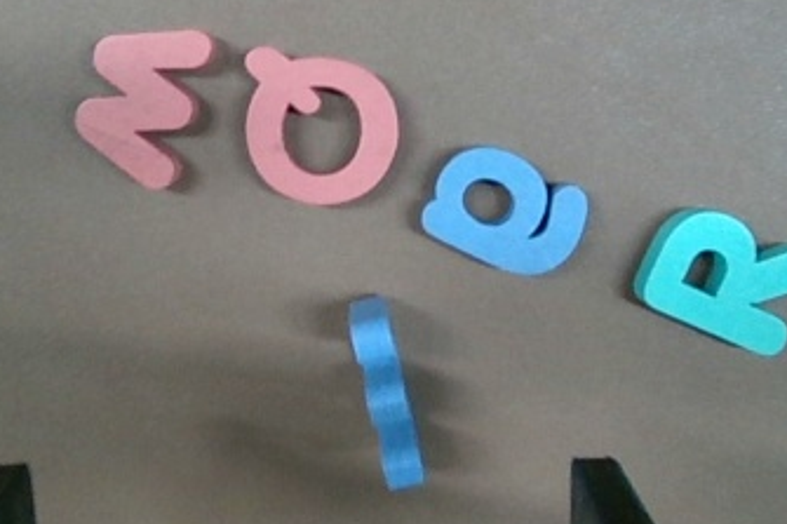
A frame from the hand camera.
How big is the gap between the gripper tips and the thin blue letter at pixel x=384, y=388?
27mm, roughly.
